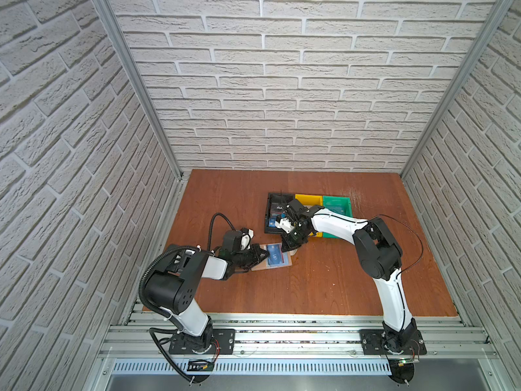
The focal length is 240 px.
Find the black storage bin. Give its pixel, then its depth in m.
(275, 202), 1.096 m
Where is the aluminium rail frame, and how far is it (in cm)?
(277, 337), 78.9 cm
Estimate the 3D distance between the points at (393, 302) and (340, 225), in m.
0.238
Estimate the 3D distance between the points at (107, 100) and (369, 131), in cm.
102.4
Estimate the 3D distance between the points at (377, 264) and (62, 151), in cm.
82.0
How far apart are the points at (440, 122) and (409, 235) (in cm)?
50.4
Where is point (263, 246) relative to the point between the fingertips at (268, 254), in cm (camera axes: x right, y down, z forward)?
-2.2, -2.6, 3.2
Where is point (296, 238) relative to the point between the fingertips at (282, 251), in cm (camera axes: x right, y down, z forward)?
5.0, -7.1, -10.1
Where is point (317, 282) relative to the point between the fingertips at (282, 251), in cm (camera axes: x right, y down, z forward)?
13.0, 10.1, -7.5
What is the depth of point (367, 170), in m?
1.276
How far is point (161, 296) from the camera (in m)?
0.464
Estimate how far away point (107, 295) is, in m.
0.754
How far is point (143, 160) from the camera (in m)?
0.957
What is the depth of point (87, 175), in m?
0.671
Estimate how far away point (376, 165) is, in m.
1.255
